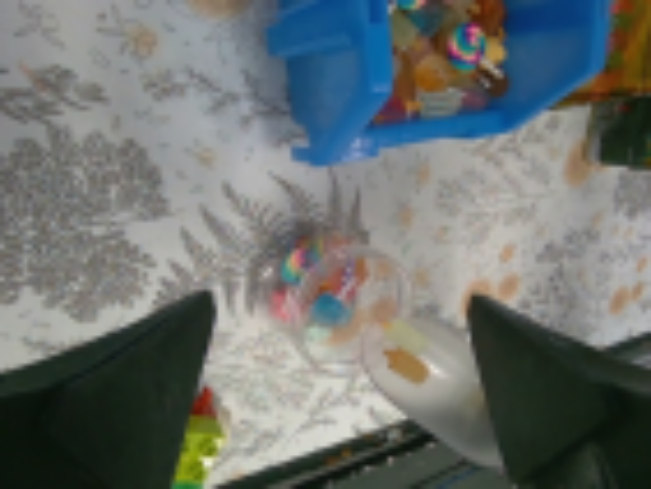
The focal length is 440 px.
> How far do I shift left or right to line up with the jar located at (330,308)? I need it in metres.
Left by 0.007 meters.
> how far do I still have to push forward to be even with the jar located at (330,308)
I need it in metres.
0.072 meters.
